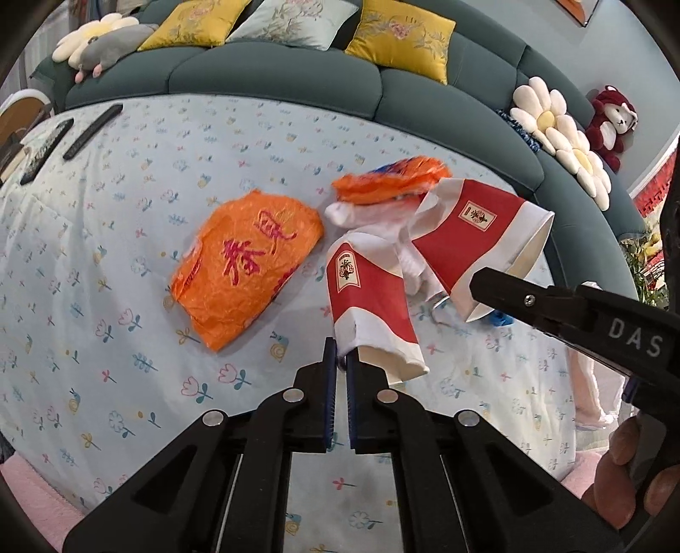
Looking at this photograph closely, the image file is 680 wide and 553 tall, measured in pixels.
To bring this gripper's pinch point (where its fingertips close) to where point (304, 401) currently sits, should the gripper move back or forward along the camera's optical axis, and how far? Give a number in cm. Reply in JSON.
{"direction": "back", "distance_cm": 5.4}

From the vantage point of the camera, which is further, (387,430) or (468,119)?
(468,119)

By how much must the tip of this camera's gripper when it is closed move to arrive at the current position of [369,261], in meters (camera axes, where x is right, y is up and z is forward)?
(0.017, 0.043, 0.022)

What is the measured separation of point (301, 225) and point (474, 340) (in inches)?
7.72

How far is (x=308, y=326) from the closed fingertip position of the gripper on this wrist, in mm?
72

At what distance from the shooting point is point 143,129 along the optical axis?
0.26 m

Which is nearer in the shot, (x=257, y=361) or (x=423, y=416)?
(x=423, y=416)

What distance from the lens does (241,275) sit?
0.577 feet

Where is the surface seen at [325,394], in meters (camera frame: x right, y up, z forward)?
(-0.005, -0.040, 0.082)

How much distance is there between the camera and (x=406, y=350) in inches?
4.72

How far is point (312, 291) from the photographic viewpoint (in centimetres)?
21.4

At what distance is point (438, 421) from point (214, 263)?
0.553 ft

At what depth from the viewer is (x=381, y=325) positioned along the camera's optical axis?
4.74 inches

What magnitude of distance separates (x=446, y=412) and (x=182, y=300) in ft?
0.74

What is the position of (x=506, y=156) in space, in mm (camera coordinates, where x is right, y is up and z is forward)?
(583, 422, 717)

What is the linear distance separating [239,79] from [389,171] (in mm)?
703

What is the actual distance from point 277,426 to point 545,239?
0.17m

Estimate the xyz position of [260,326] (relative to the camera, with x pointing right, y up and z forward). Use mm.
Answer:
(-60, -38, 187)

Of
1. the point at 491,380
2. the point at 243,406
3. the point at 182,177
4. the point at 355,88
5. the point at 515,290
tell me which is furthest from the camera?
the point at 355,88

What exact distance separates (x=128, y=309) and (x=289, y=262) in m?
0.14

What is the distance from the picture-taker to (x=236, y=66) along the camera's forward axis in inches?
22.43

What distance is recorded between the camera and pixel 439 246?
16.4 centimetres

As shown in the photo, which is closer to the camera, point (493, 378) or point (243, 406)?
point (243, 406)

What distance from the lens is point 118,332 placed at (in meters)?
0.15

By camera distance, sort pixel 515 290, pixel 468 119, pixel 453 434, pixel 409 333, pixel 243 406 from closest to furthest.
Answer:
pixel 453 434
pixel 515 290
pixel 409 333
pixel 243 406
pixel 468 119

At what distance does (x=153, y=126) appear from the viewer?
0.27m

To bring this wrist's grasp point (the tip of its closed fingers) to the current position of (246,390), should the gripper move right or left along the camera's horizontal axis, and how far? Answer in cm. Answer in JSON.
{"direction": "left", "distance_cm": 6.6}
